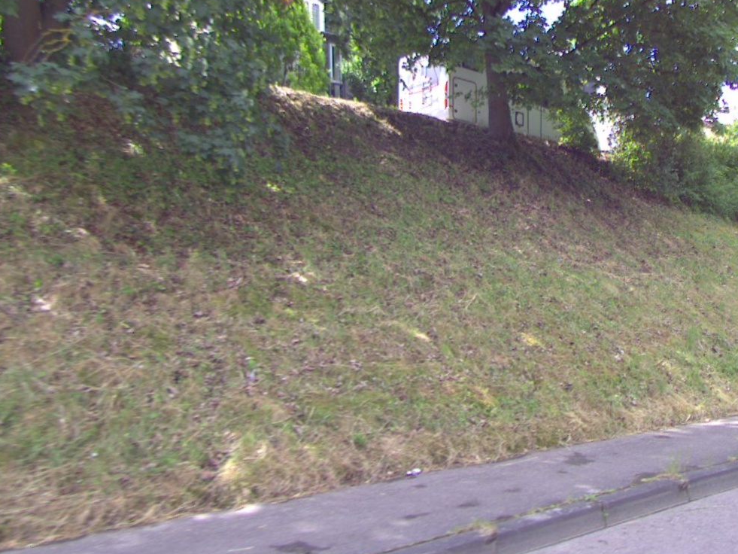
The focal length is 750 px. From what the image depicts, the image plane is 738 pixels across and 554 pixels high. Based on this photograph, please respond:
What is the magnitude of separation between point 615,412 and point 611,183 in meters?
11.8

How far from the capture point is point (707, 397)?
844 centimetres

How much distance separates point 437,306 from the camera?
29.0 ft

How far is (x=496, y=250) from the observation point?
37.1 feet

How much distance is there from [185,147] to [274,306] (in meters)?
1.71

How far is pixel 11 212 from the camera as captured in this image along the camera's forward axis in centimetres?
809

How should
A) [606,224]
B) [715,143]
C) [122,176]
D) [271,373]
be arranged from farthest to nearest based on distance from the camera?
[715,143], [606,224], [122,176], [271,373]

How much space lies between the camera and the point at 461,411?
6746mm

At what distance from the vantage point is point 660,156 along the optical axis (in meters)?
20.2

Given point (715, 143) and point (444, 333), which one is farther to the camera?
point (715, 143)

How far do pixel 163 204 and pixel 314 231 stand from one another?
6.10 feet

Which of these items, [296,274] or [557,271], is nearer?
[296,274]

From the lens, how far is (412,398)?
6706 millimetres

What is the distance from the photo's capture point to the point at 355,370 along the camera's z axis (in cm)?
683

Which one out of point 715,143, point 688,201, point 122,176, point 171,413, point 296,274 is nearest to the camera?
point 171,413

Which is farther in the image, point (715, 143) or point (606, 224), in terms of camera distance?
point (715, 143)

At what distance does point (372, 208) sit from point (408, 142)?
432 centimetres

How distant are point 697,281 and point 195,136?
912cm

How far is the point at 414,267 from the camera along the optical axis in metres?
9.61

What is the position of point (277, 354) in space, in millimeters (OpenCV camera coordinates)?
(-797, 673, 6857)

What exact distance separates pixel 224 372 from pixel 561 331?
439 centimetres

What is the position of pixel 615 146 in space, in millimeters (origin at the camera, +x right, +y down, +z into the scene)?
(6484, -3309, 19071)

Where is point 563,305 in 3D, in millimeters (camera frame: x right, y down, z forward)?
(2669, 366, 9992)
